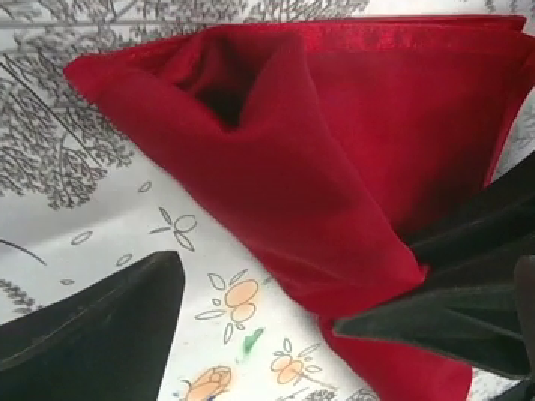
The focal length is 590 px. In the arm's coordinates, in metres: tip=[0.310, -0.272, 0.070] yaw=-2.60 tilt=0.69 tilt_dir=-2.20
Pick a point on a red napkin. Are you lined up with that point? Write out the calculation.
Red napkin: at (325, 137)
Spot straight below the gripper: (294, 220)
Error right in the picture ≈ 0.009 m
Error up in the picture ≈ 0.025 m
Picture right, in the arm's axes = (cos(yaw), sin(yaw)) = (cos(-2.60), sin(-2.60)) = (-0.857, -0.516)
Picture up, in the arm's axes = (-sin(yaw), cos(yaw)) = (0.516, -0.857)
Move = error right × picture right + error up × picture up = 0.009 × (-0.857, -0.516) + 0.025 × (0.516, -0.857) = (0.005, -0.026) m
Target = tip + move = (0.310, -0.272) + (0.005, -0.026) = (0.315, -0.298) m
Distance to move = √(0.005² + (-0.026)²) = 0.026 m
Lined up (within 0.02 m)? 0.026 ≥ 0.02, so no
